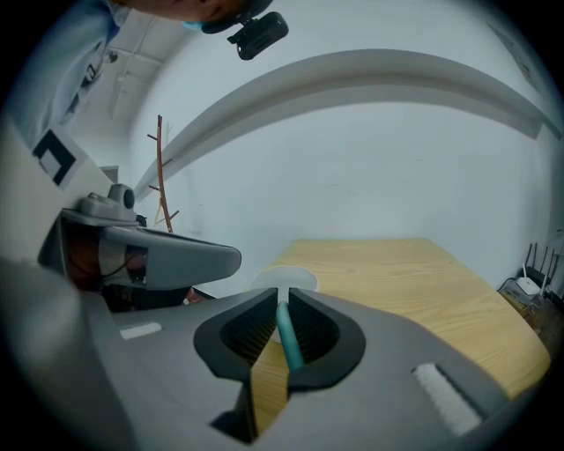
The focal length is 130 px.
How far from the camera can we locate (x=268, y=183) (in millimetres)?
624

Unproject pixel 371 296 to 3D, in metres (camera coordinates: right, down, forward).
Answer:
(0.186, 0.154, 0.230)

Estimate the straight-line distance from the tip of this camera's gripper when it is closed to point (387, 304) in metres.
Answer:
0.26

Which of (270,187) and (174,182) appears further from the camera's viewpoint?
(174,182)

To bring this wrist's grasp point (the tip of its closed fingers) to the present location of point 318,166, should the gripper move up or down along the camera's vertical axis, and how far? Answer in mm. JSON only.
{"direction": "up", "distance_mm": 288}

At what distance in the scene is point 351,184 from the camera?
0.48m

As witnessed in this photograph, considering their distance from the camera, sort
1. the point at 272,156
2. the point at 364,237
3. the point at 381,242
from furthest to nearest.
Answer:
the point at 272,156 > the point at 364,237 > the point at 381,242

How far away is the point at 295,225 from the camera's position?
61.4 cm

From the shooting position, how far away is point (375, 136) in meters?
0.40

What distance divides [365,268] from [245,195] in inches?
24.75

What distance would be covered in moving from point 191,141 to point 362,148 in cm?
108.8

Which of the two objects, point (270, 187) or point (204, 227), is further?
point (204, 227)

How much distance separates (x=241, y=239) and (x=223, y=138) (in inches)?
24.29

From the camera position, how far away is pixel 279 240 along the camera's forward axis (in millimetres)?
669

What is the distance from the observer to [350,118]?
418 millimetres

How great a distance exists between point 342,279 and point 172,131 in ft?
4.11

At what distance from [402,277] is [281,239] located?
1.683ft

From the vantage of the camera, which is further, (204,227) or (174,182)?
(174,182)

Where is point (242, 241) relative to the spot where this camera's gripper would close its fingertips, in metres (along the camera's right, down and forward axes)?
(-0.235, 0.057, 0.668)

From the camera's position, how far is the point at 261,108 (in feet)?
1.80

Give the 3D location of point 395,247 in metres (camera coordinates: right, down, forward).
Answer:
(0.400, 0.088, 0.390)

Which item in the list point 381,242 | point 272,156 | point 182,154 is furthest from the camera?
point 182,154

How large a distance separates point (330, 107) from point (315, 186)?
0.35m

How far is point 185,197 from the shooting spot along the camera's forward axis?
950mm

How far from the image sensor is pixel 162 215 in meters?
1.18

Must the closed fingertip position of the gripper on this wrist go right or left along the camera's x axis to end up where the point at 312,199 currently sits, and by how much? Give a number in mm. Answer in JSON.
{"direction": "right", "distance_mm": 132}

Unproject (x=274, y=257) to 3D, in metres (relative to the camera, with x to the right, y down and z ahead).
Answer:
(-0.047, 0.185, 0.703)
